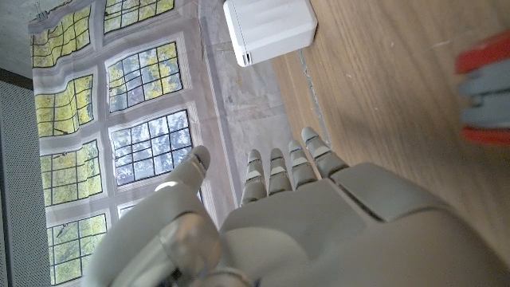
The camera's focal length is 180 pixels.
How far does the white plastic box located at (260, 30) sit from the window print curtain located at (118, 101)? approx. 604 mm
